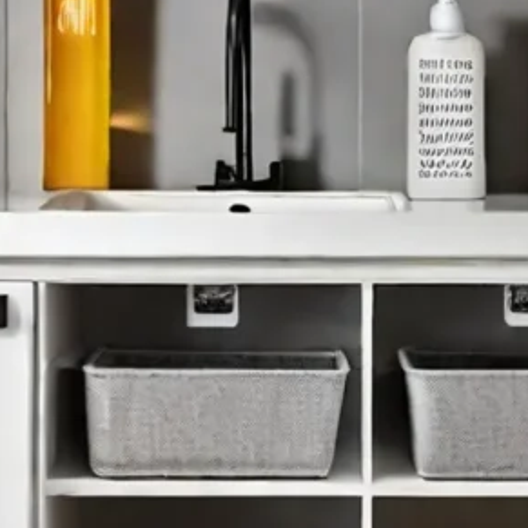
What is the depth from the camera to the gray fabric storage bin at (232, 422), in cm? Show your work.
Edges: (84, 414), (341, 414)
Real size parallel to the image plane ≈ 32.2 cm
Size in the image = 341 - 84 = 257 px
Focal length ≈ 1940 px
Depth = focal length × real size / size in the image = 1940 × 32.2 / 257 = 243.1 cm
